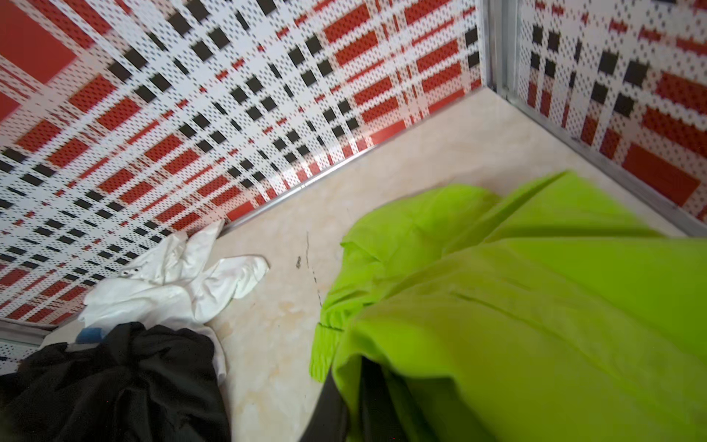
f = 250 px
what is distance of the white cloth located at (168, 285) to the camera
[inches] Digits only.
17.1
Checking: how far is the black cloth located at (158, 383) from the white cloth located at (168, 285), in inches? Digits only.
7.1
